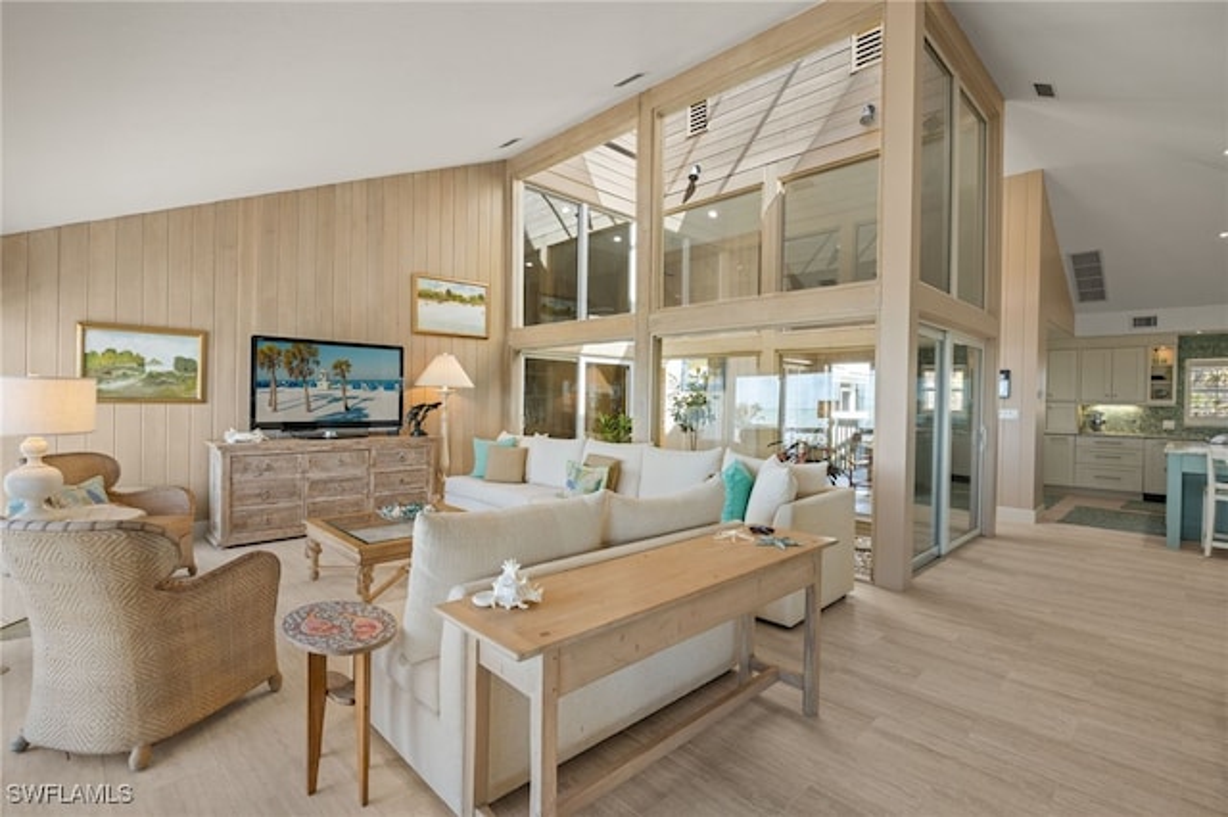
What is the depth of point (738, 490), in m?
3.621
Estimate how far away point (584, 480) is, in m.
4.678
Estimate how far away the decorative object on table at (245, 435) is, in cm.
496.1
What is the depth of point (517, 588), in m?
1.614
